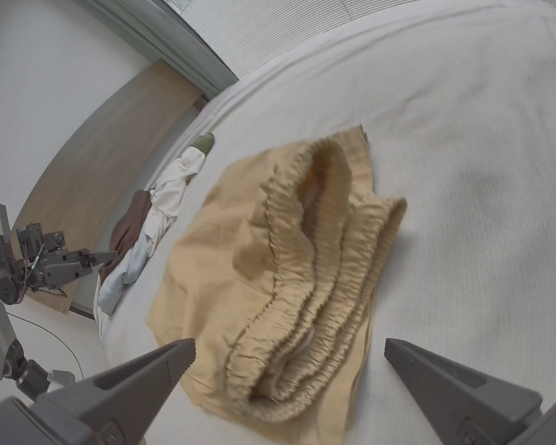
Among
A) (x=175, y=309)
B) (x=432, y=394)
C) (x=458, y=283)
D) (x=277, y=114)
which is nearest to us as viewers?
(x=432, y=394)

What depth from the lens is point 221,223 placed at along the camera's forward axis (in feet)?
0.659

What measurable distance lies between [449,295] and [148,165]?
4.079 ft

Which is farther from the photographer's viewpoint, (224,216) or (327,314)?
(224,216)

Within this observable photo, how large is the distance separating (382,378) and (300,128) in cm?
29.4

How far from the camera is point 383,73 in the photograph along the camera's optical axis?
0.233 metres

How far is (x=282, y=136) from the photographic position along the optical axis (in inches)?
11.68

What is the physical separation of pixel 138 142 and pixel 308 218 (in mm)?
1201

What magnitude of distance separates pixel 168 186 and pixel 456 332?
0.523 metres

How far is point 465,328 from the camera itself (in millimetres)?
68

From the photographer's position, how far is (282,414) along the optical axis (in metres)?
0.073

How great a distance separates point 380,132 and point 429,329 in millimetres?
174

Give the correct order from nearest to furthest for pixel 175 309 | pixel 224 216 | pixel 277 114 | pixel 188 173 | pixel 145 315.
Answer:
pixel 175 309
pixel 224 216
pixel 145 315
pixel 277 114
pixel 188 173

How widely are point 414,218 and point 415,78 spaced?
0.205m

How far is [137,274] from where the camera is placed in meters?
0.405

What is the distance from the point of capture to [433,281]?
0.297 feet

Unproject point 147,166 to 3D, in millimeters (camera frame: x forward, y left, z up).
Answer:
(971, 702, 311)

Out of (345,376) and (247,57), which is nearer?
(345,376)

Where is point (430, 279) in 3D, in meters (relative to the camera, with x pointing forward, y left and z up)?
(0.093, -0.086, -0.030)

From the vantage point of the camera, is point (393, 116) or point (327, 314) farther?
point (393, 116)

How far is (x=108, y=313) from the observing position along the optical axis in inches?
16.25

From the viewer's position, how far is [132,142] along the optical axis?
0.905 metres

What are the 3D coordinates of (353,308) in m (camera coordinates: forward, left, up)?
(0.100, -0.042, -0.047)
